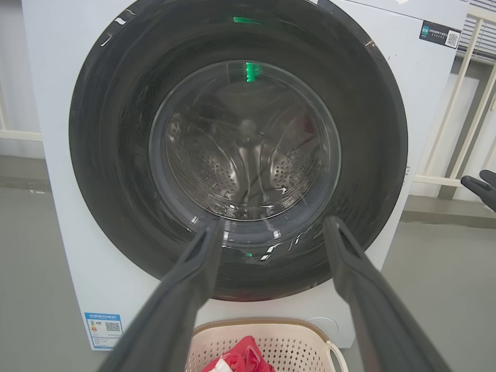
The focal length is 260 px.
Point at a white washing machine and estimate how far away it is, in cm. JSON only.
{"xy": [238, 107], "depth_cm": 39.1}
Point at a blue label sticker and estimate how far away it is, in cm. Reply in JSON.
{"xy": [105, 325], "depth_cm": 48.8}
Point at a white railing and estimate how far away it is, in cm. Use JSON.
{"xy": [440, 134], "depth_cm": 136.0}
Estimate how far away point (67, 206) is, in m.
0.390
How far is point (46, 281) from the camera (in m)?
0.678
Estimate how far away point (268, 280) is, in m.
0.438
